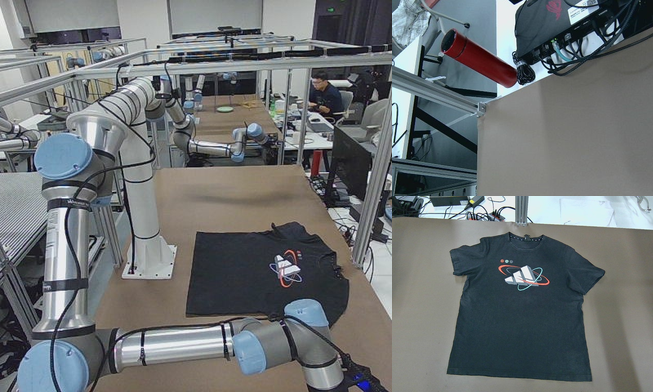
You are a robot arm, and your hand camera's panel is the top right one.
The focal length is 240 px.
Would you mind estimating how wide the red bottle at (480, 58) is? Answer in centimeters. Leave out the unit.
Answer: 5.8
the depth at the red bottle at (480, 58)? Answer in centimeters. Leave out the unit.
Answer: 59.2
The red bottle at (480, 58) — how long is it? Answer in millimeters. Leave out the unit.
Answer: 217
